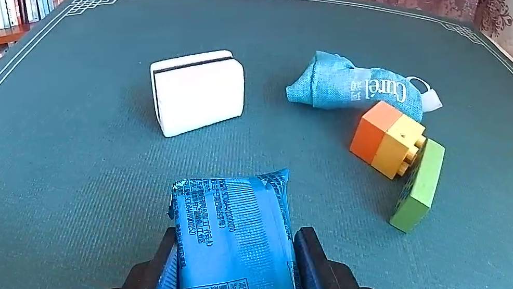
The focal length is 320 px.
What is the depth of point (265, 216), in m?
0.112
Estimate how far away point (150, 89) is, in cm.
26.0
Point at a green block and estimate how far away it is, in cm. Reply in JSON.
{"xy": [420, 187], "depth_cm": 16.0}
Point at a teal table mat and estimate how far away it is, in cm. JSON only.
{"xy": [33, 176], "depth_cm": 18.6}
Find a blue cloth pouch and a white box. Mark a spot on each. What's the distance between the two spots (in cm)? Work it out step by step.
Blue cloth pouch: at (355, 90), depth ≈ 21.9 cm
White box: at (196, 92), depth ≈ 20.5 cm
Difference across the image ≈ 11.1 cm
Depth difference = 21.9 - 20.5 = 1.4 cm
Distance = sqrt(difference across the image^2 + depth difference^2) = sqrt(11.1^2 + 1.4^2) = 11.2 cm
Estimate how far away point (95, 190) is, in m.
0.183
